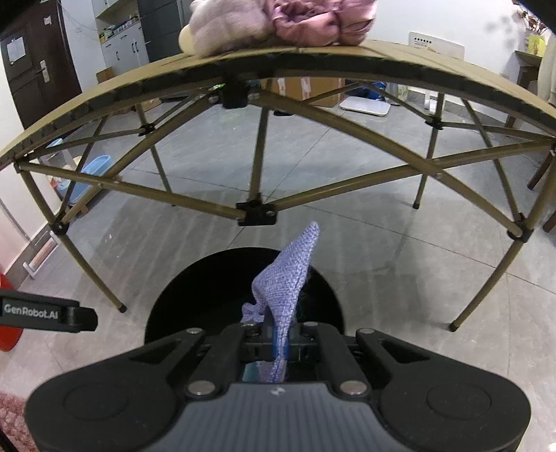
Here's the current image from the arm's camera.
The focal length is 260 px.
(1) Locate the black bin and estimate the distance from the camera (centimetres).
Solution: <194, 295>, 33 cm
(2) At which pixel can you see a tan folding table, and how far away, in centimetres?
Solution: <312, 59>, 12 cm
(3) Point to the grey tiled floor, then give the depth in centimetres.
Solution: <399, 250>, 65 cm
